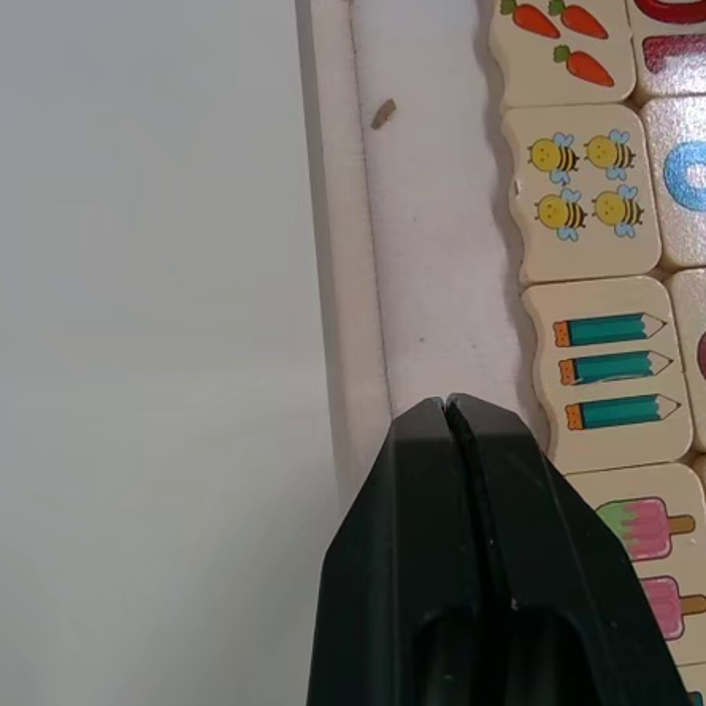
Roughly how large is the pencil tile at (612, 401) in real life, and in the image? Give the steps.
Physical size ~ 3.5 cm
Endpoints: (596, 280), (622, 467)
Size in the image = sqrt((622 - 596)**2 + (467 - 280)**2) = 189 px
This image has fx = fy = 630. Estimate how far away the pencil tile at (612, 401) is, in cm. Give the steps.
Depth = focal length * physical size / size in the image = 630 * 3.5 / 189 = 11.7 cm
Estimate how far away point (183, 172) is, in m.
0.123
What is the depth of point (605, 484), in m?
0.113
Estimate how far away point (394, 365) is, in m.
0.118
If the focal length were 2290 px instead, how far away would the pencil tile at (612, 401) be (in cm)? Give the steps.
Depth = focal length * physical size / size in the image = 2290 * 3.5 / 189 = 42.4 cm
